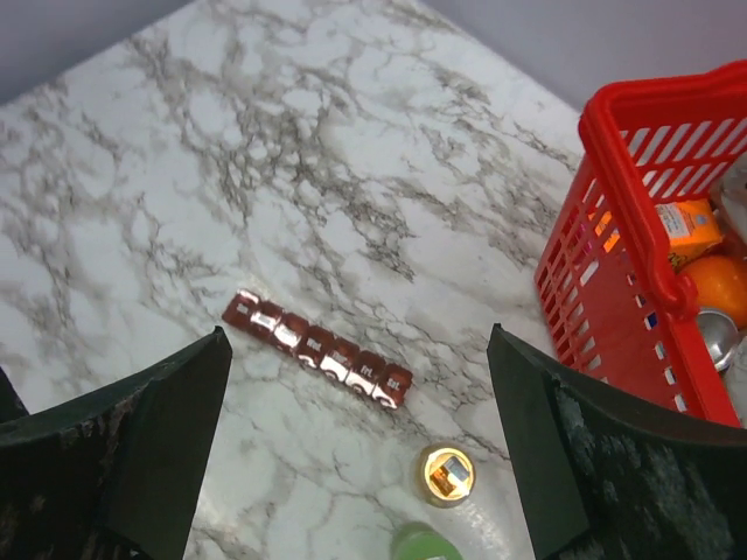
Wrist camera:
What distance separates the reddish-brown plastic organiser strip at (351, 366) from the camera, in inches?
17.4 in.
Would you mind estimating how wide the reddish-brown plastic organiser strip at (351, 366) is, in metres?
0.038 m.
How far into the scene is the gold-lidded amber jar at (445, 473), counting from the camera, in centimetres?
33.8 cm.
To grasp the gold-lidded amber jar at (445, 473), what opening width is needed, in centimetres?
4.5 cm.
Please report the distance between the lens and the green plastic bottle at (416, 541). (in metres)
0.315 m.
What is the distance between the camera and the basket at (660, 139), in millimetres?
356 mm.
